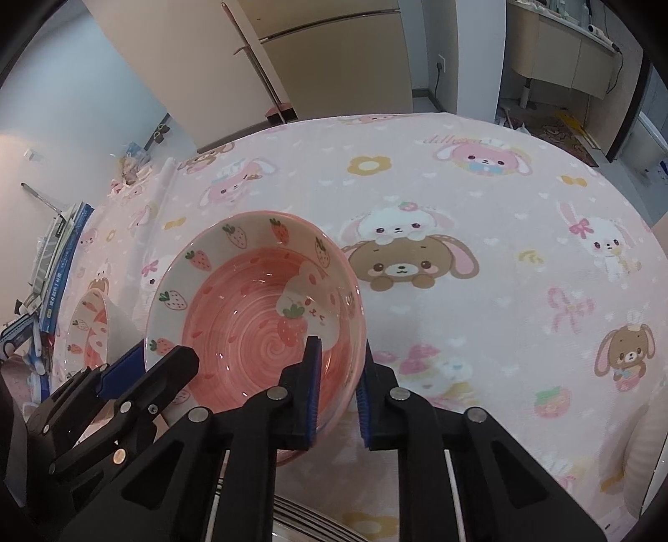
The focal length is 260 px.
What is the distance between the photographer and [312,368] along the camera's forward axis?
0.307 feet

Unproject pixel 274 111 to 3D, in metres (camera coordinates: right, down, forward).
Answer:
(-0.323, -0.933, 1.189)

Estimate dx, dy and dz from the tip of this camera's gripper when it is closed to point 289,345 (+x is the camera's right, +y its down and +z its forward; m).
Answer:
(-0.027, 0.003, 0.017)

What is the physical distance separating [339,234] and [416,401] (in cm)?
12.5

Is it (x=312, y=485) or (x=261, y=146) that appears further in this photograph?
(x=261, y=146)

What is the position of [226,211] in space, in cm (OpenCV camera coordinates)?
(-9.8, -6.2, 21.6)

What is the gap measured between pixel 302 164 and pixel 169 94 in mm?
1689

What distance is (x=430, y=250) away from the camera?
0.155m

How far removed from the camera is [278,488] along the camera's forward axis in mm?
119

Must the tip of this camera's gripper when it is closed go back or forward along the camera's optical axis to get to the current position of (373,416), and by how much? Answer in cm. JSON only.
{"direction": "back", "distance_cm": 5.8}

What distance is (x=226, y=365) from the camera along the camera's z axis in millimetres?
145

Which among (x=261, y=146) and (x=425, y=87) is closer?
(x=261, y=146)

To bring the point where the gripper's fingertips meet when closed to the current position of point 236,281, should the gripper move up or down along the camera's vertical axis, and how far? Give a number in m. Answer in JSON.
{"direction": "up", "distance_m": 0.035}

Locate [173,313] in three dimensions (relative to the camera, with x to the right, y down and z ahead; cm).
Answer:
(-9.4, 2.0, 12.9)

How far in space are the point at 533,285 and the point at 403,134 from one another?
167 millimetres

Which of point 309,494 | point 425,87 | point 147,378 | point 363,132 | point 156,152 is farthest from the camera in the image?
point 156,152

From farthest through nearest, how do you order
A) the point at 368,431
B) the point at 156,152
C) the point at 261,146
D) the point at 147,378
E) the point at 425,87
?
the point at 156,152, the point at 425,87, the point at 261,146, the point at 147,378, the point at 368,431

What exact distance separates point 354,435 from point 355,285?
90 millimetres

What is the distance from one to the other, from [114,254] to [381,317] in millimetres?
359

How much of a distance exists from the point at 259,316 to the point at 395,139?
7.25 inches

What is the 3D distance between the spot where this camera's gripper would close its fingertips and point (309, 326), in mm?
24

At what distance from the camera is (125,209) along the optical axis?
299 mm

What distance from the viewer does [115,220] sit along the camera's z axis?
0.301 metres

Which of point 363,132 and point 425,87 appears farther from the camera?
point 425,87

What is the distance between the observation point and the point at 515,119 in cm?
103.8

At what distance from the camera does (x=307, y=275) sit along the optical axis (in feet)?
0.459

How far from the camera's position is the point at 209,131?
1.417m
